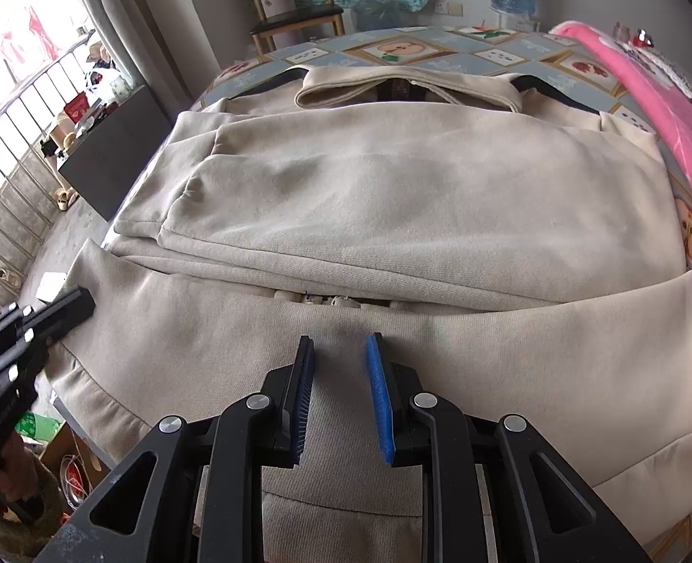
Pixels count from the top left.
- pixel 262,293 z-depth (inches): 5.9
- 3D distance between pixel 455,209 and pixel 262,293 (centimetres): 11.4
